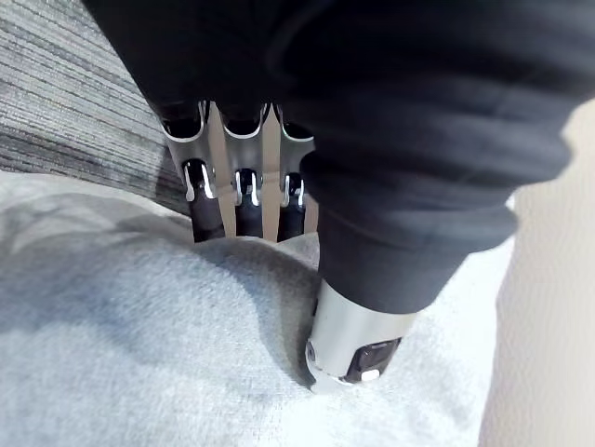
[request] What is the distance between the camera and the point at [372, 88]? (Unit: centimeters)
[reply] 6.0 cm
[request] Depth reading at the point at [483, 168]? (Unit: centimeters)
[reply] 6.2 cm
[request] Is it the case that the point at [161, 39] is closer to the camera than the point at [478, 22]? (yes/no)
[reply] No
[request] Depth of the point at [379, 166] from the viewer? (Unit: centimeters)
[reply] 6.8 cm
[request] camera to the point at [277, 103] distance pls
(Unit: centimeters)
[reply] 8.3 cm
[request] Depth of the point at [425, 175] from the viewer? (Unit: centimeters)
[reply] 6.5 cm
